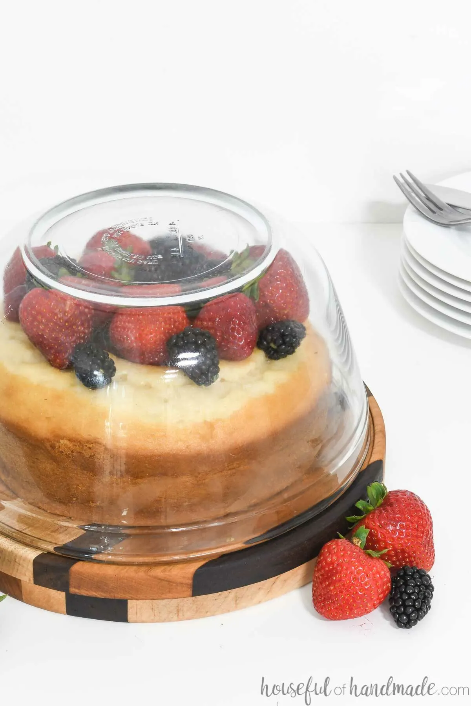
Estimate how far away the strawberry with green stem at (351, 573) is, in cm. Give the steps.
Edges: (358, 526), (358, 617)
Actual size ~ 4.5 cm
Size in the image = 617 - 526 = 91 px
Focal length ~ 1730 px
Distance from the camera = focal length * actual size / size in the image = 1730 * 4.5 / 91 = 85.5 cm
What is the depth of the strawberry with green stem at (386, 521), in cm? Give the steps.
Edges: (395, 490), (395, 568)
Actual size ~ 4.0 cm
Size in the image = 568 - 490 = 78 px
Distance from the camera = focal length * actual size / size in the image = 1730 * 4.0 / 78 = 88.7 cm
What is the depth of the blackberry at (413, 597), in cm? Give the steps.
Edges: (409, 566), (409, 628)
Actual size ~ 3.1 cm
Size in the image = 628 - 566 = 62 px
Distance from the camera = focal length * actual size / size in the image = 1730 * 3.1 / 62 = 86.5 cm
